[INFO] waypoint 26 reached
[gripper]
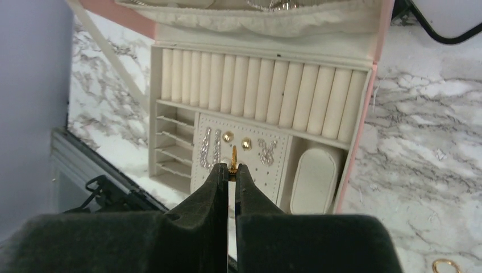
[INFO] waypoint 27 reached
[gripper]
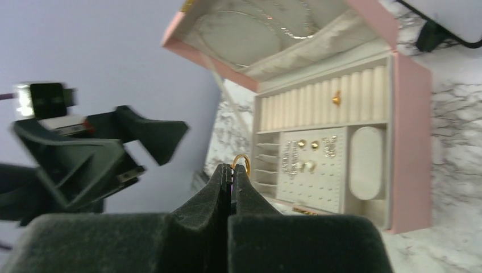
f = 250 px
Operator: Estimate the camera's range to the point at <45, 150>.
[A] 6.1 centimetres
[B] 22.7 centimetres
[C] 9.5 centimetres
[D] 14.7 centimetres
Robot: B
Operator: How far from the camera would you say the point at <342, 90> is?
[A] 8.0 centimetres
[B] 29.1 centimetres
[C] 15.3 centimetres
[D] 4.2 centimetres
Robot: B
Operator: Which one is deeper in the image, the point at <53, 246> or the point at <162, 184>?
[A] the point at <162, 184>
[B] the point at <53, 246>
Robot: A
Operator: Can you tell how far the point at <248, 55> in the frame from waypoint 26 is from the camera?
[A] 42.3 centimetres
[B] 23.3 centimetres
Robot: B
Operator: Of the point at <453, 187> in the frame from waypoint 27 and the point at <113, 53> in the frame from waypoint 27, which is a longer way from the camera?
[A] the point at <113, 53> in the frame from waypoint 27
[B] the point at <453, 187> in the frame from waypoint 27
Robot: A
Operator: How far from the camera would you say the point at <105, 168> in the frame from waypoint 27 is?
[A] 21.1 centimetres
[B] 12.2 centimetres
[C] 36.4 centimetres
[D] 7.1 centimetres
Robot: A
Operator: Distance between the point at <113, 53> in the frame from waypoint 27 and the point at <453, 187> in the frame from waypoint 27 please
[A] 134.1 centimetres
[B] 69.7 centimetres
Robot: B
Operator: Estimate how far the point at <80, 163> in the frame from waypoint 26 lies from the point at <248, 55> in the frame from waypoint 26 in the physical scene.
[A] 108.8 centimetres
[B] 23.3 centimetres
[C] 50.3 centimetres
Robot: C
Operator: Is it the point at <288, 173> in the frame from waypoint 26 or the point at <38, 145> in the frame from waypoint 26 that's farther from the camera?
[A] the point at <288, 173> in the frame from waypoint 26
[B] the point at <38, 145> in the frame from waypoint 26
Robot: B
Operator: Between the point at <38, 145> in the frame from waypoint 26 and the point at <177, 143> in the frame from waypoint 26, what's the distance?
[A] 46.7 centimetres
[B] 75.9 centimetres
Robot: A
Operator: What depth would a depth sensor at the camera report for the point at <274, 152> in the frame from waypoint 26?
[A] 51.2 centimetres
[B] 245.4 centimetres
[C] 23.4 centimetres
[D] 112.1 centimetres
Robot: C
